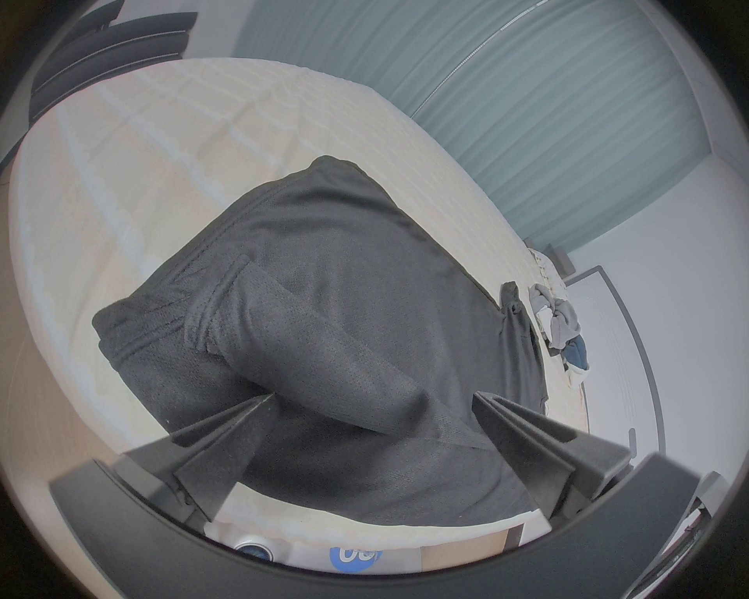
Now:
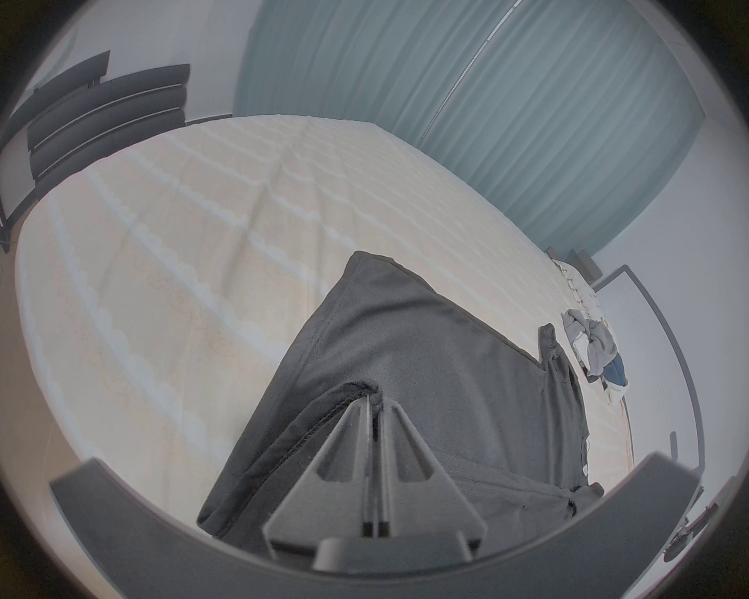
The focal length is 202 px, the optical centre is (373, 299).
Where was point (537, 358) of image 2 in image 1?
[497, 303]
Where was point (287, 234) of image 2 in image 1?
[263, 134]
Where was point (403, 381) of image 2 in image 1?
[347, 253]
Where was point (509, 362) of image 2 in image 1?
[466, 290]
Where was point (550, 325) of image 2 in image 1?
[514, 284]
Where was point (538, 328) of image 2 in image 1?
[501, 284]
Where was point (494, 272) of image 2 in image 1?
[462, 223]
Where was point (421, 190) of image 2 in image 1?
[403, 144]
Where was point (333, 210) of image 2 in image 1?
[311, 129]
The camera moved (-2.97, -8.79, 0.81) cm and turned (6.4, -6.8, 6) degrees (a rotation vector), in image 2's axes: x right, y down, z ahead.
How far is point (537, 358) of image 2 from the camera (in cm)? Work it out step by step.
Match in image 1: (497, 303)
Lens distortion: too large to triangulate
Estimated depth ≈ 29.8 cm
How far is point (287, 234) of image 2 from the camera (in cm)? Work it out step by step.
Match in image 1: (263, 134)
Lens distortion: too large to triangulate
Estimated depth ≈ 20.1 cm
